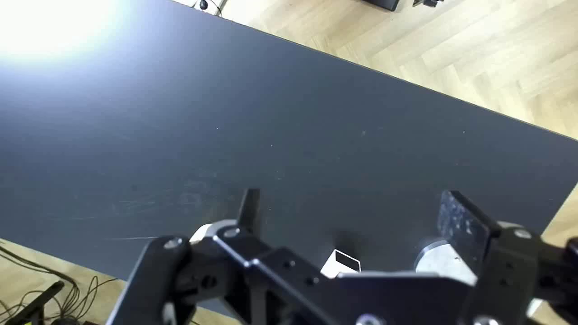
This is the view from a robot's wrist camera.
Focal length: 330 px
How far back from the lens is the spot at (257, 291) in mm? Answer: 95 mm.
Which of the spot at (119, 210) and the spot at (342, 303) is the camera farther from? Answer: The spot at (119, 210).
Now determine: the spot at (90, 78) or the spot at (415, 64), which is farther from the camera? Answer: The spot at (415, 64).
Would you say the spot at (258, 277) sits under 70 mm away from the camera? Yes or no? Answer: No.
